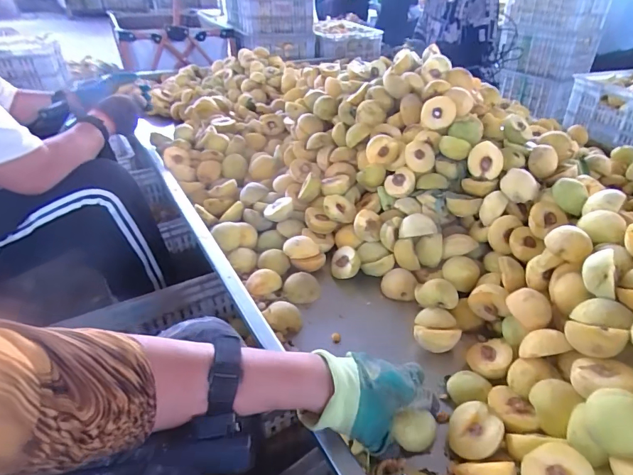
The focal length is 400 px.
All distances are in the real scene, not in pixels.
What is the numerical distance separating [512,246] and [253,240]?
0.45 meters

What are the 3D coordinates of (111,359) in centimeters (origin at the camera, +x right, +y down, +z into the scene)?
(-15.7, 9.5, 33.4)

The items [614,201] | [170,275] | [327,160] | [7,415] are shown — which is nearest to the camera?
[7,415]

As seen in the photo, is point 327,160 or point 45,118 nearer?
point 327,160

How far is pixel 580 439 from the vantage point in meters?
0.38

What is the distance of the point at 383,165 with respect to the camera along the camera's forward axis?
2.507 ft

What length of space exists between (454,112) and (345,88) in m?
0.29

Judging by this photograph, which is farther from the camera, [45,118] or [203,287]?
[45,118]

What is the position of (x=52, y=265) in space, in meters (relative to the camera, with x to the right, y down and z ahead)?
(-0.587, 0.063, 0.977)

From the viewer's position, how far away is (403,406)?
1.359 ft

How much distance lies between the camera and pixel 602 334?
419 millimetres

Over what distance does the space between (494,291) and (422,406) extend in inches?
8.44

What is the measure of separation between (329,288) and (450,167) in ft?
1.01

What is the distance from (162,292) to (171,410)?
22.54 inches

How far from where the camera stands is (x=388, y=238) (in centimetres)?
69.1

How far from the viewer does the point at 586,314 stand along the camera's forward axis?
44.8cm

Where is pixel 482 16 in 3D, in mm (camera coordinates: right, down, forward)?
(666, -885, 1558)

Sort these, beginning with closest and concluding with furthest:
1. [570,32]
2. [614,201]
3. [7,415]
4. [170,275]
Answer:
[7,415] < [614,201] < [170,275] < [570,32]

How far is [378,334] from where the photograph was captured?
59.7 cm

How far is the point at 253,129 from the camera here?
1.06 metres

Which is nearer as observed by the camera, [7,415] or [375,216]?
[7,415]

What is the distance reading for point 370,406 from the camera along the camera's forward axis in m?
0.39

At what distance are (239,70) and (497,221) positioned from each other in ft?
4.08
